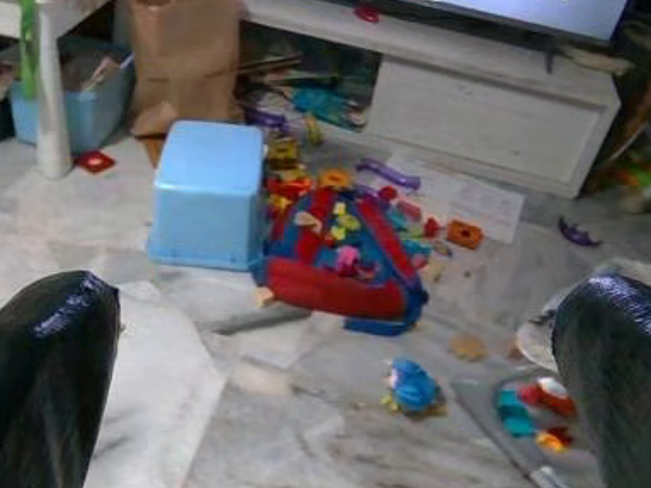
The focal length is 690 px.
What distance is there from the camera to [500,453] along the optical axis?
1.111 m

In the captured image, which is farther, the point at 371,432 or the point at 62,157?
the point at 62,157

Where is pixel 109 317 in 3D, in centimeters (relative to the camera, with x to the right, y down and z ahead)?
(-3.0, 1.0, 9.3)

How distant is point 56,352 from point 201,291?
1.243 m

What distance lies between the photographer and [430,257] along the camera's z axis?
58.67 inches

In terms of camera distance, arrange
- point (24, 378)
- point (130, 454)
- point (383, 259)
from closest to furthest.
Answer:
point (24, 378) < point (130, 454) < point (383, 259)

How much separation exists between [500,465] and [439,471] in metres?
0.104

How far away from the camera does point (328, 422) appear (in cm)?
110.1

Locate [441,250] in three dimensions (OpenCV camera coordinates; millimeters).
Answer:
(246, 15, 1514)

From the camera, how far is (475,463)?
1084 millimetres

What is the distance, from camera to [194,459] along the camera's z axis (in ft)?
3.297

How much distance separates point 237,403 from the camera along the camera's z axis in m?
1.098

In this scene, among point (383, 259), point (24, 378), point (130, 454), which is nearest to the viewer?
point (24, 378)

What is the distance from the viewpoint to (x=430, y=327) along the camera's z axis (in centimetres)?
131.8

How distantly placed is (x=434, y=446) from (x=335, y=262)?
427 millimetres

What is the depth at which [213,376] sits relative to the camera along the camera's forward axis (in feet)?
3.724

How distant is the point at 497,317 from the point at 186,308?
1.976ft

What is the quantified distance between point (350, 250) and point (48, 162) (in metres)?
0.702

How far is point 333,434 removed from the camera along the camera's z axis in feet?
3.558

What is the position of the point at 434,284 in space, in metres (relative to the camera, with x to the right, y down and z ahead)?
(0.218, 0.083, 1.423)

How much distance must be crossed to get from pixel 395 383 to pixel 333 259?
0.336 m

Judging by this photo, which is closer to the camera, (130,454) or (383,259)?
(130,454)
